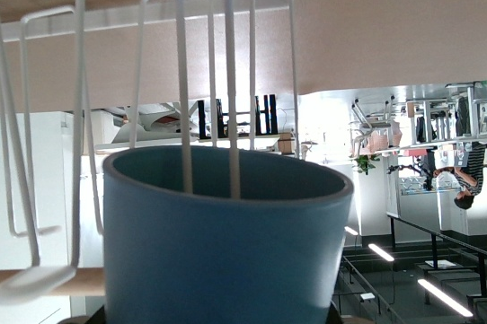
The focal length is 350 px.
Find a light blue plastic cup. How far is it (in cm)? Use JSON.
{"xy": [220, 282], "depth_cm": 7.7}
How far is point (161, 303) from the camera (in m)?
0.081
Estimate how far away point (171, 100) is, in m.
0.554
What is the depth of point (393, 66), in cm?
45.0
